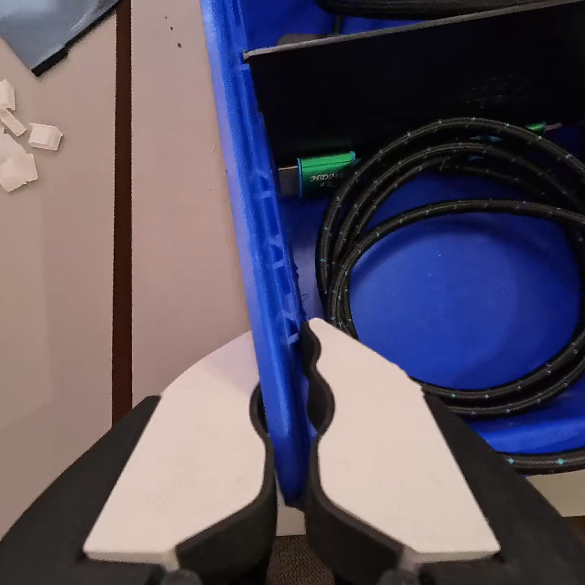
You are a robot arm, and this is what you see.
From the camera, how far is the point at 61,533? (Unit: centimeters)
That's 6.0 centimetres.
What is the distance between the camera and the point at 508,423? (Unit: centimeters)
Estimated at 16.0 centimetres.
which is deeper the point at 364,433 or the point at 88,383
The point at 88,383 is deeper.
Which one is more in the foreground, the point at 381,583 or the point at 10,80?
Looks like the point at 381,583.
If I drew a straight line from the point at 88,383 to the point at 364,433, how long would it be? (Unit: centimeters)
My estimate is 17.2 centimetres.
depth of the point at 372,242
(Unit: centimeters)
Its depth is about 18.4 centimetres.
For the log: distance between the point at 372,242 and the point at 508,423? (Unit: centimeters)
roughly 9.4 centimetres
